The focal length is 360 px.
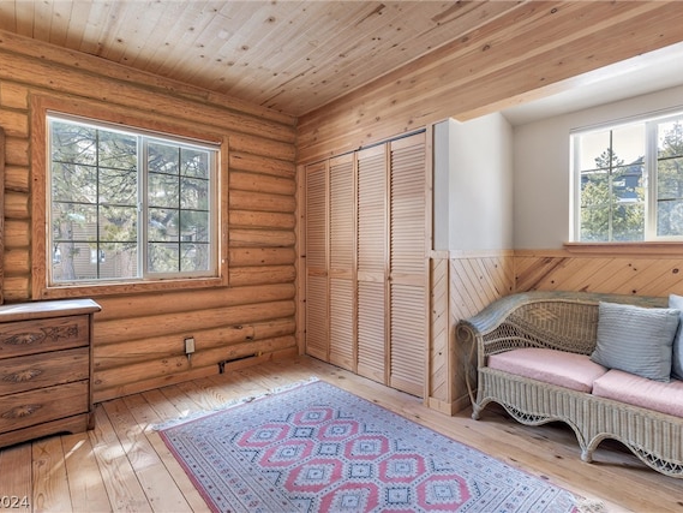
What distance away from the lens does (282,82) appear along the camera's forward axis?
3279 mm

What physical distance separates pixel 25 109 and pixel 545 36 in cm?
353

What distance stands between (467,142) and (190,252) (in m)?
2.67

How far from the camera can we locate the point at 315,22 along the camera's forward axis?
7.89ft

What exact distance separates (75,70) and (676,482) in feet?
15.5

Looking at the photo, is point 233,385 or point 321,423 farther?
point 233,385

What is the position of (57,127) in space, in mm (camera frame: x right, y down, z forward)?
(-2205, -994, 2773)

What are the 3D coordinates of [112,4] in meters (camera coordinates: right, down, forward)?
(-1.43, -1.57, 2.24)

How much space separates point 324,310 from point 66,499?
2.50 metres

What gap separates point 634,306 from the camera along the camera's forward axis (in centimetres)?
247

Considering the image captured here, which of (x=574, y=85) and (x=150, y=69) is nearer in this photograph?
(x=574, y=85)

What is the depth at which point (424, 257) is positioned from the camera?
9.52ft

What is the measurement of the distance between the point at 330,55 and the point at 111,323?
279cm

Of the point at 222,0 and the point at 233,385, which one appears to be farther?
the point at 233,385

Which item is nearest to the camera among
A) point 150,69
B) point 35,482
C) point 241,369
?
point 35,482

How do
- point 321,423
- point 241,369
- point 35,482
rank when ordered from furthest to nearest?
point 241,369 > point 321,423 > point 35,482

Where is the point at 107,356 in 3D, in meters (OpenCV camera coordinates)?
(-1.91, 0.81, 2.92)

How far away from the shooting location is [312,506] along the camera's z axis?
1.75 meters

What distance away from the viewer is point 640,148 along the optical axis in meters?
2.89

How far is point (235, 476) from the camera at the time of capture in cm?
197

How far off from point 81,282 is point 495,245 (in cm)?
347

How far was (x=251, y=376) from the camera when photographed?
3457 millimetres

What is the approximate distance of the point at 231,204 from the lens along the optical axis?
3588mm
